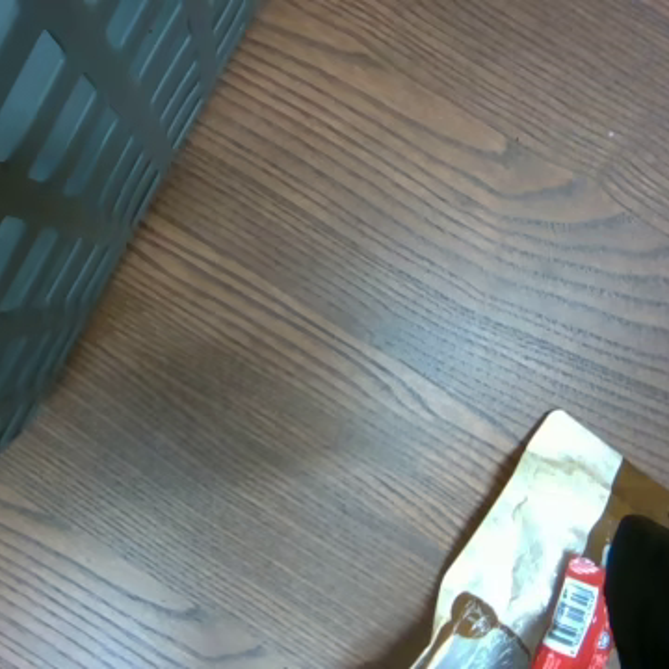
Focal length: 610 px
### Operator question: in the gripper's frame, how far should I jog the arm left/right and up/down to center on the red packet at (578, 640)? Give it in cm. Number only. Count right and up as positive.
(+13.9, -17.4)

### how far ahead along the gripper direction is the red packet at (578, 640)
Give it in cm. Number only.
11.5

